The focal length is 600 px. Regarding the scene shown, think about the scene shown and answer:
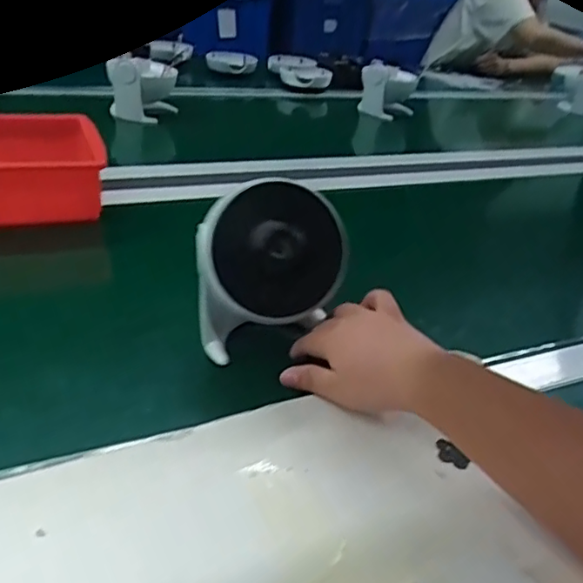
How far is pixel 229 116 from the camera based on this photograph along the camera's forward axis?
142.1cm

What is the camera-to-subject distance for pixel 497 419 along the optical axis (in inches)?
14.24

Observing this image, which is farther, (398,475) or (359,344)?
(359,344)

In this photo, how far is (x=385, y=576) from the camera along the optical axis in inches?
12.03

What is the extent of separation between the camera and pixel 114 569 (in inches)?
12.60

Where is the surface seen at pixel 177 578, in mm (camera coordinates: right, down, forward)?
(-59, 149, 314)

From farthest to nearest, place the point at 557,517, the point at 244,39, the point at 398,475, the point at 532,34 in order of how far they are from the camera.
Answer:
the point at 244,39
the point at 532,34
the point at 398,475
the point at 557,517

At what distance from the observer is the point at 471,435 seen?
0.369 m

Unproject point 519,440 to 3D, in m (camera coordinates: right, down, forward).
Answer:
(0.132, 0.086, 0.350)

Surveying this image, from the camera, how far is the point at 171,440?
1.303 ft

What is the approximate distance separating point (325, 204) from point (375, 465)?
0.203 meters

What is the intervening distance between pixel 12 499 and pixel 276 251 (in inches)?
9.44

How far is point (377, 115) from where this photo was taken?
1264 mm

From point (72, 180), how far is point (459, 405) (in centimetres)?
47.7

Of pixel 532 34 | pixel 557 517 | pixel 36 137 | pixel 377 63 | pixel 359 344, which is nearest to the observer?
pixel 557 517

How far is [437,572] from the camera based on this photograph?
11.83 inches

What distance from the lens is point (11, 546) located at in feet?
1.074

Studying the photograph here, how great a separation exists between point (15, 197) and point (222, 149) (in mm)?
860

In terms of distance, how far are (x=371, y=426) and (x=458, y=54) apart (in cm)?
166.0

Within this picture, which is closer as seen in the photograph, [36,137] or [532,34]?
[36,137]

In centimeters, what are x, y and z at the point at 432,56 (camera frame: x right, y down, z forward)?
(46.4, -77.2, 198.4)

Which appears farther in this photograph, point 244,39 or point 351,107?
point 244,39

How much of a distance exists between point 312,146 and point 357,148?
0.397 feet
